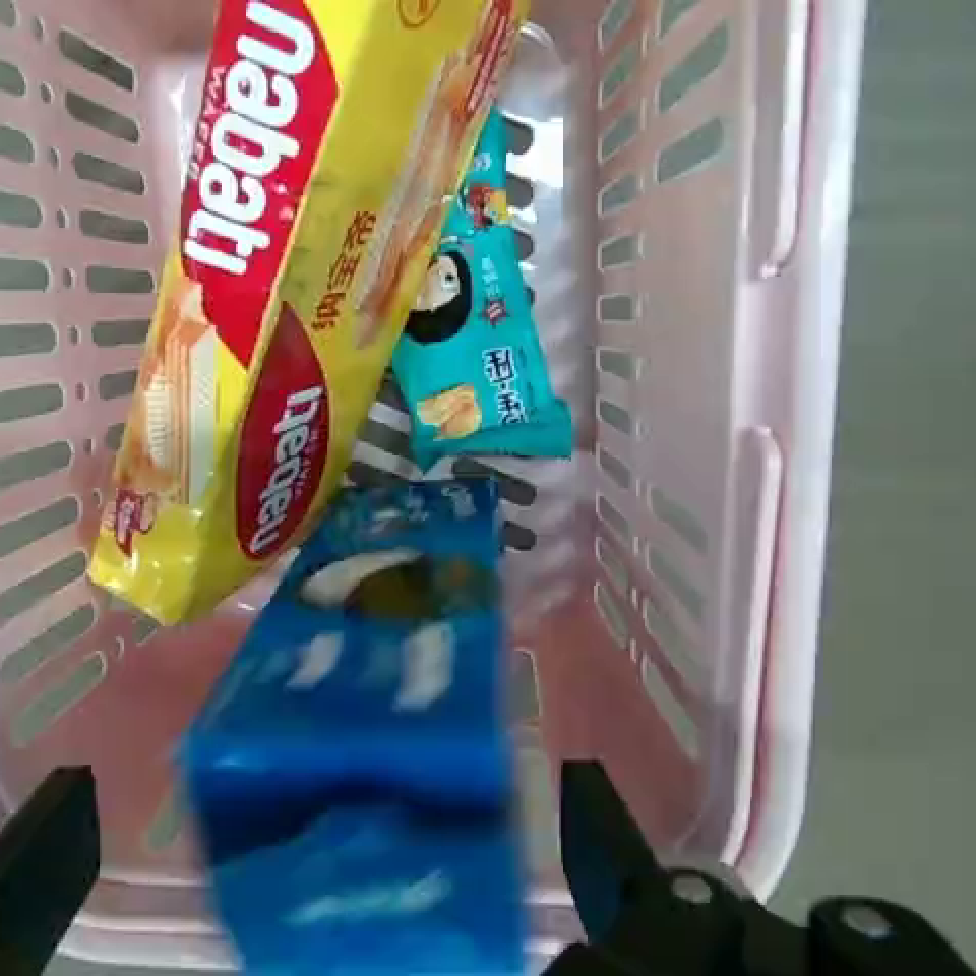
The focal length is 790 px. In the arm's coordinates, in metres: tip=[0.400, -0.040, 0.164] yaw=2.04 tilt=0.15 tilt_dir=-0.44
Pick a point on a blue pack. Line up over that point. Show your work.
Blue pack: at (346, 753)
Where the gripper would land: (335, 767)
Error right in the picture: about 0.005 m
Error up in the picture: about 0.013 m
Picture right, in the arm's axes = (cos(yaw), sin(yaw)) = (cos(2.04), sin(2.04)) = (-0.452, 0.892)
Picture up, in the arm's axes = (-sin(yaw), cos(yaw)) = (-0.892, -0.452)
Move = error right * picture right + error up * picture up = 0.005 * (-0.452, 0.892) + 0.013 * (-0.892, -0.452) = (-0.014, -0.001) m
New position = tip + move = (0.400, -0.040) + (-0.014, -0.001) = (0.386, -0.041) m
Distance to move = sqrt((-0.014)^2 + (-0.001)^2) = 0.014 m
Lined up before the move (within 0.02 m)? 0.014 < 0.02, so yes
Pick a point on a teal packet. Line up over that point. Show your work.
Teal packet: at (468, 356)
Where the gripper would land: (335, 767)
Error right in the picture: about 0.024 m
Error up in the picture: about 0.075 m
Picture right, in the arm's axes = (cos(yaw), sin(yaw)) = (cos(2.04), sin(2.04)) = (-0.452, 0.892)
Picture up, in the arm's axes = (-sin(yaw), cos(yaw)) = (-0.892, -0.452)
Move = error right * picture right + error up * picture up = 0.024 * (-0.452, 0.892) + 0.075 * (-0.892, -0.452) = (-0.078, -0.012) m
New position = tip + move = (0.400, -0.040) + (-0.078, -0.012) = (0.322, -0.052) m
Distance to move = sqrt((-0.078)^2 + (-0.012)^2) = 0.079 m
Lined up before the move (within 0.02 m)? 0.079 >= 0.02, so no
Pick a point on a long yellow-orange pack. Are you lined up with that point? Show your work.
Long yellow-orange pack: at (342, 112)
Where the gripper would land: (335, 767)
Error right in the picture: about -0.002 m
Error up in the picture: about 0.130 m
Picture right, in the arm's axes = (cos(yaw), sin(yaw)) = (cos(2.04), sin(2.04)) = (-0.452, 0.892)
Picture up, in the arm's axes = (-sin(yaw), cos(yaw)) = (-0.892, -0.452)
Move = error right * picture right + error up * picture up = -0.002 * (-0.452, 0.892) + 0.130 * (-0.892, -0.452) = (-0.115, -0.061) m
New position = tip + move = (0.400, -0.040) + (-0.115, -0.061) = (0.285, -0.101) m
Distance to move = sqrt((-0.115)^2 + (-0.061)^2) = 0.130 m
Lined up (within 0.02 m)? 0.130 >= 0.02, so no
